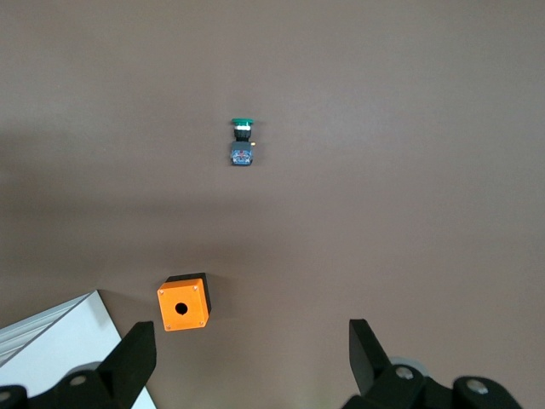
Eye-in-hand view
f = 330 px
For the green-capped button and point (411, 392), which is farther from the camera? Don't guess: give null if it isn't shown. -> It would be the green-capped button.
